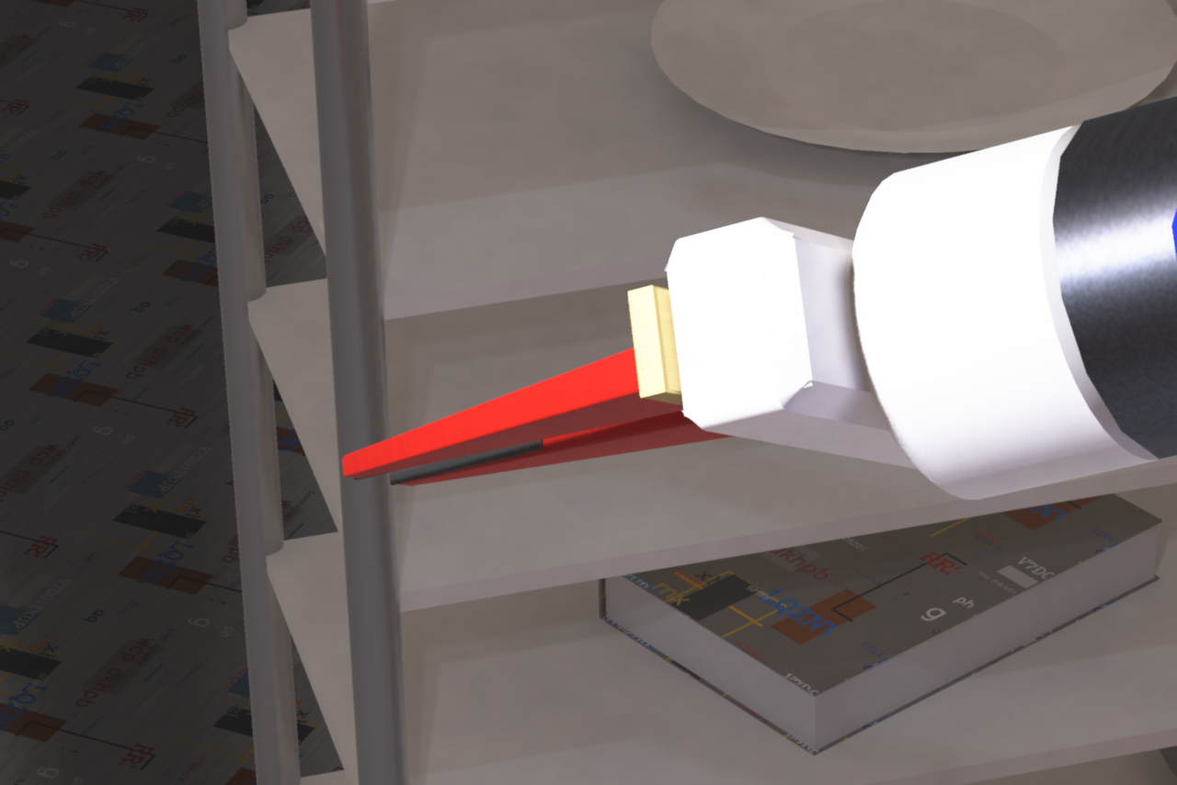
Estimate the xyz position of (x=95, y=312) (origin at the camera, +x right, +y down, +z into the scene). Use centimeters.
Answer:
(-31.3, -5.1, 283.0)

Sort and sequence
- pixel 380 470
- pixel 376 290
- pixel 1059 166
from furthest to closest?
pixel 376 290 > pixel 380 470 > pixel 1059 166

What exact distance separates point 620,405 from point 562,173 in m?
0.999

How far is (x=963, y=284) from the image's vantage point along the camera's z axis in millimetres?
757

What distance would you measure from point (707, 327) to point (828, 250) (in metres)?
0.026

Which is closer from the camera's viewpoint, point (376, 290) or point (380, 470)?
point (380, 470)

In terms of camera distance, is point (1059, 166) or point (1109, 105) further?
point (1109, 105)

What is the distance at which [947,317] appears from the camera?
758 mm

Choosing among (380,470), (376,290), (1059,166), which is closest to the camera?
(1059,166)

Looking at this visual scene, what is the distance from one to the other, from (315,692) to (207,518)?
0.654 meters

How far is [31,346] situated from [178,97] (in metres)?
0.353

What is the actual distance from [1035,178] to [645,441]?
0.116 m

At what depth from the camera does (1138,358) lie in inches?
29.23

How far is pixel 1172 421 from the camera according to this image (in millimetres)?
750

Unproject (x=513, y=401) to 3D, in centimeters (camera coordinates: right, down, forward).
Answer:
(-1.4, 0.2, 81.4)

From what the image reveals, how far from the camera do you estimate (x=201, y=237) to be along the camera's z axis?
2.913 metres

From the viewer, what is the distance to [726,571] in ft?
6.479

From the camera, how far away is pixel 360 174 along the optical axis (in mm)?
1669

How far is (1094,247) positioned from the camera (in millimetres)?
744

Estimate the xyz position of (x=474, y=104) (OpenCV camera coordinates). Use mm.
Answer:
(-48, -120, 1852)

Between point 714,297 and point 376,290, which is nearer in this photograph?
point 714,297

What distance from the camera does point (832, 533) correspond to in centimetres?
181.9

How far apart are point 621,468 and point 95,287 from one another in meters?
1.060
